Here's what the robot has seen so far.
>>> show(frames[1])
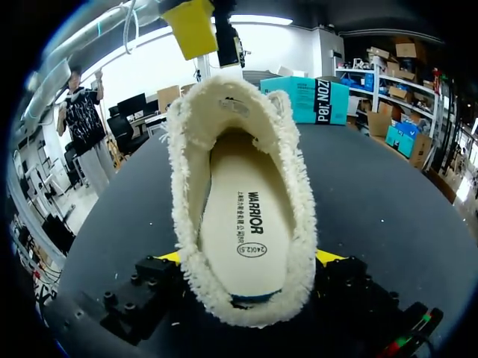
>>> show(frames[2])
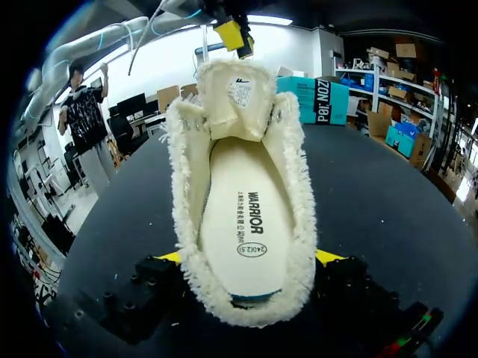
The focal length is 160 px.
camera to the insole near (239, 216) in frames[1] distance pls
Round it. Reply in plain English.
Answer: About 0.11 m from the camera.
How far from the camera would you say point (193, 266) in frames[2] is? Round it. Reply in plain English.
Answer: I'd say 0.06 m.
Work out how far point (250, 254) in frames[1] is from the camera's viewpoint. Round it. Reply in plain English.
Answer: The depth is 0.08 m.
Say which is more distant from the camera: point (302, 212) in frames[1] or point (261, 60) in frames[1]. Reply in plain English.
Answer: Point (261, 60) in frames[1] is the more distant one.
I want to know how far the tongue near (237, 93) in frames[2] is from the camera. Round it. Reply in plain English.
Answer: About 0.12 m from the camera.
